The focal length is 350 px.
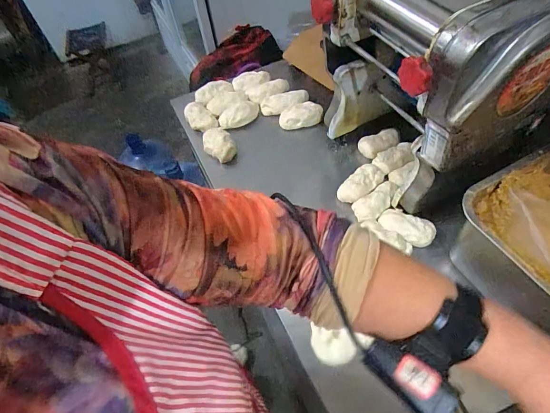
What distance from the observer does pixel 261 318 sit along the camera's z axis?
56.0 centimetres

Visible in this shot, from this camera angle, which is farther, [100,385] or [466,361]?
[466,361]

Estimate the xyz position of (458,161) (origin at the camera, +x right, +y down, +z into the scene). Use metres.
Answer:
(0.260, -0.064, 0.496)

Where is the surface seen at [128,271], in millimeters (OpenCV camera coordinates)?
(-88, 39, 211)

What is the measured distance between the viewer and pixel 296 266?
0.29m

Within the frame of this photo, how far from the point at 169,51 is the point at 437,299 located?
2.41 metres

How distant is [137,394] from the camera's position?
0.630 ft

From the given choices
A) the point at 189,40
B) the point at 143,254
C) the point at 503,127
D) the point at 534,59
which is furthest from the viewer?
the point at 189,40

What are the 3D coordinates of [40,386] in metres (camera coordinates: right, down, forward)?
(-0.111, 0.085, 0.167)

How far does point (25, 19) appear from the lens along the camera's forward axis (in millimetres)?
2100

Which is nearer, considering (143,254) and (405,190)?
(143,254)

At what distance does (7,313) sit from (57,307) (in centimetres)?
2.1

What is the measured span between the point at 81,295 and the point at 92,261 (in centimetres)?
1.9

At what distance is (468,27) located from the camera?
1.250 ft

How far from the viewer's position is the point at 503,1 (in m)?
0.40

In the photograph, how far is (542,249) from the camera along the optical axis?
420mm

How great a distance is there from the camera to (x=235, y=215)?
0.891ft

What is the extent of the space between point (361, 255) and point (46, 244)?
0.699 feet

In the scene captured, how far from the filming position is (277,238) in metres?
0.28

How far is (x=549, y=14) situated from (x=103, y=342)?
51.7cm

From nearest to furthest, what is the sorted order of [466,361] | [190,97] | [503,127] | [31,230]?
[31,230] → [466,361] → [503,127] → [190,97]

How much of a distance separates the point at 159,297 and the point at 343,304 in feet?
0.47

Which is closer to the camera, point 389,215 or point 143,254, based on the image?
point 143,254
